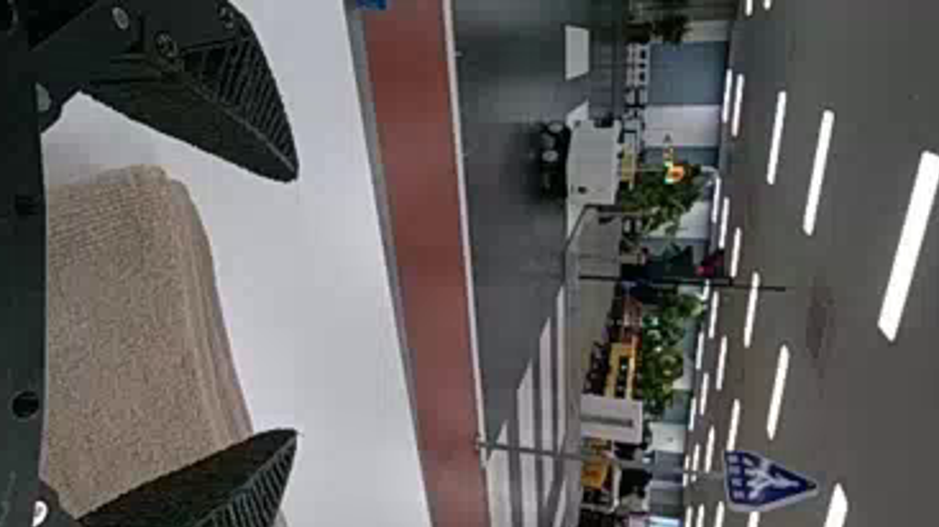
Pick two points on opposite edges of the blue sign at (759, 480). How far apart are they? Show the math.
Real size: about 46.6 cm
Edges: (725, 480), (812, 480)
Size in pixels = 812 - 725 = 87 px
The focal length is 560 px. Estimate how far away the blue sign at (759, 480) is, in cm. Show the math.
Depth = focal length * real size / size in pixels = 560 * 46.6 / 87 = 300.0 cm
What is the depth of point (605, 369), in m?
9.24
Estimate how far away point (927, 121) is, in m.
3.54
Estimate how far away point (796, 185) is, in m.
6.66
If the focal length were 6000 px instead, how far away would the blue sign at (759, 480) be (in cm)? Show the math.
Depth = focal length * real size / size in pixels = 6000 * 46.6 / 87 = 3213.8 cm
